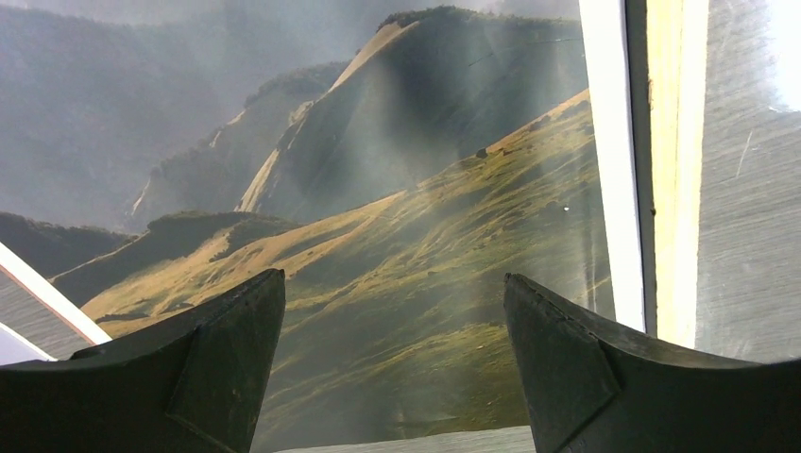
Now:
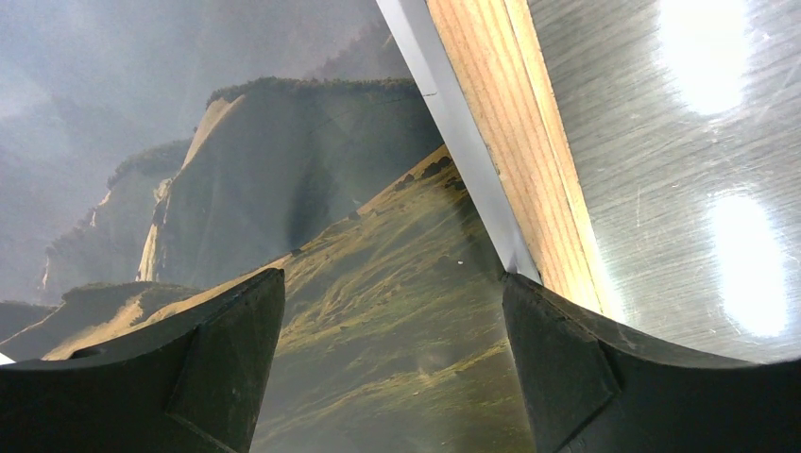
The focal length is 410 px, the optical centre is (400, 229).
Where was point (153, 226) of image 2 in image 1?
[275, 152]
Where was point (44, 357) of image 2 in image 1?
[100, 295]
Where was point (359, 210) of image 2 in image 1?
[488, 149]
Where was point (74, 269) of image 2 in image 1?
[172, 194]
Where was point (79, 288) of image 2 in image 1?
[170, 216]
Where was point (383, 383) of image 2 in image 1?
[450, 336]
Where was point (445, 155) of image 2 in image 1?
[585, 99]
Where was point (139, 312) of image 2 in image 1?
[224, 247]
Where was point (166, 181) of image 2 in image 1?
[307, 104]
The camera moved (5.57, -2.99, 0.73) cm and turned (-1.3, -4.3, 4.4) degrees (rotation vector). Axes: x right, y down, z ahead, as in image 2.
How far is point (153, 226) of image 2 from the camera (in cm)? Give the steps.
Same point in image 1: (275, 152)
Lens distortion: small
With the camera's turn undone = (275, 152) rotated by (1.3, 4.3, -4.4) degrees = (302, 153)
Shift in x = 302 − 153 = 149 px
Pixels from centre = 302 − 400 = -98 px
Depth = (focal length × move right − pixels from centre × move ahead) ÷ shift = (410 × 5.57 − (-98) × 0.73) ÷ 149 = (2283.7 − (-71.54)) ÷ 149 = 2355.24 ÷ 149 = 15.8 cm
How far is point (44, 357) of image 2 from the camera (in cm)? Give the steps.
Same point in image 1: (100, 295)
Lens distortion: small
With the camera's turn undone = (100, 295) rotated by (1.3, 4.3, -4.4) degrees = (151, 303)
Shift in x = 151 − 44 = 107 px
Pixels from centre = 151 − 400 = -249 px
Depth = (focal length × move right − pixels from centre × move ahead) ÷ shift = (410 × 5.57 − (-249) × 0.73) ÷ 107 = (2283.7 − (-181.77)) ÷ 107 = 2465.47 ÷ 107 = 23.0 cm
